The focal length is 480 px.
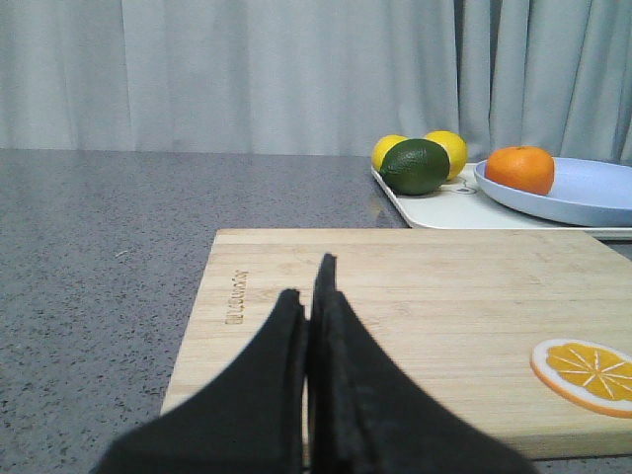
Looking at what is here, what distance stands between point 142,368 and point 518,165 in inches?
17.10

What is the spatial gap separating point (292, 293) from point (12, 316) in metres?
0.265

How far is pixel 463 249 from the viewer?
1.286 feet

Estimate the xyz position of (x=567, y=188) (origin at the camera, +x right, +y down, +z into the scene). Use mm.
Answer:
(321, -35, 626)

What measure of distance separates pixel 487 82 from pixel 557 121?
14.3cm

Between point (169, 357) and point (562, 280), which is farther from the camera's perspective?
point (562, 280)

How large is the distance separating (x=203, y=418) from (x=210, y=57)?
28.37 inches

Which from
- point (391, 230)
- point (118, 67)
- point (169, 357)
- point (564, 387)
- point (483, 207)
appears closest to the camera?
point (564, 387)

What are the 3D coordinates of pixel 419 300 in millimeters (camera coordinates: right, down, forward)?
(65, 54, 309)

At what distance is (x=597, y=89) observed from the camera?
2.655ft

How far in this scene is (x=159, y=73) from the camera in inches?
28.35

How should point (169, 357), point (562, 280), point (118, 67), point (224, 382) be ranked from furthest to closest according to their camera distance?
point (118, 67) → point (562, 280) → point (169, 357) → point (224, 382)

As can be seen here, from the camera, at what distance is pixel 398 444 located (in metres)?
0.060

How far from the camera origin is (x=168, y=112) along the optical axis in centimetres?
74.2

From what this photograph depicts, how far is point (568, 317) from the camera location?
29.7cm

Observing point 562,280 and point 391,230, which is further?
point 391,230

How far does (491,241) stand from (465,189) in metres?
0.221

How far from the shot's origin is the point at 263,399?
71mm

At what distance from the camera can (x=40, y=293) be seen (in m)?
0.334

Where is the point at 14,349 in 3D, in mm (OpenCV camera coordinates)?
(-170, 75, 274)

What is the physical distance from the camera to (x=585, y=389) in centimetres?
22.7

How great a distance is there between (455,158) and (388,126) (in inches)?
7.81

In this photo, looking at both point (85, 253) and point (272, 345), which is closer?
point (272, 345)
